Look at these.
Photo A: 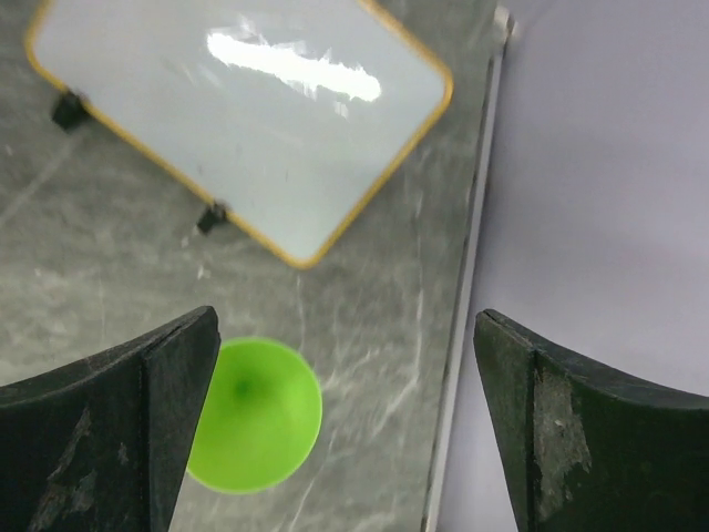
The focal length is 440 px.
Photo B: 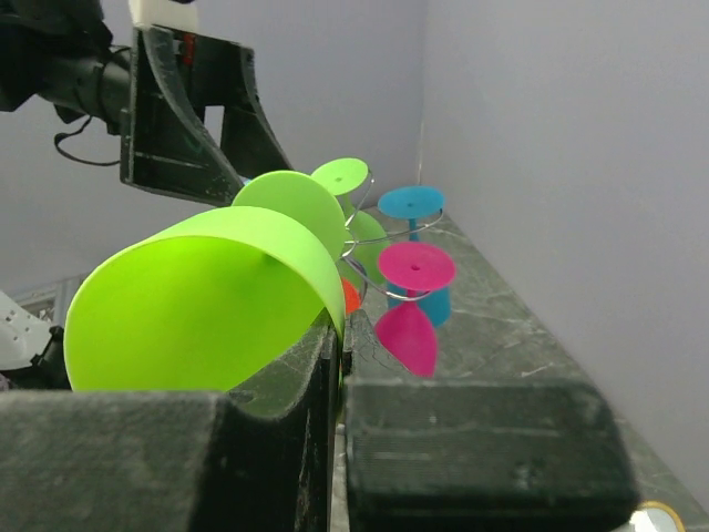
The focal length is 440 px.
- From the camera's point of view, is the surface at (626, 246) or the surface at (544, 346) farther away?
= surface at (544, 346)
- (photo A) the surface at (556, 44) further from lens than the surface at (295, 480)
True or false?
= true
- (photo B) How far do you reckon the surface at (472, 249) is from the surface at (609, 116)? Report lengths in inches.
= 16.6
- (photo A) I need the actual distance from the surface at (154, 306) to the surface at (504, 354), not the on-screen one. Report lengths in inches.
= 13.7
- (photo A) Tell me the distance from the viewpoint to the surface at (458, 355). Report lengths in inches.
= 18.8
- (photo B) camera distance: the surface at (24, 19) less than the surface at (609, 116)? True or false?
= true
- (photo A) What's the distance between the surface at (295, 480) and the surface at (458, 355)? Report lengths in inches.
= 8.2
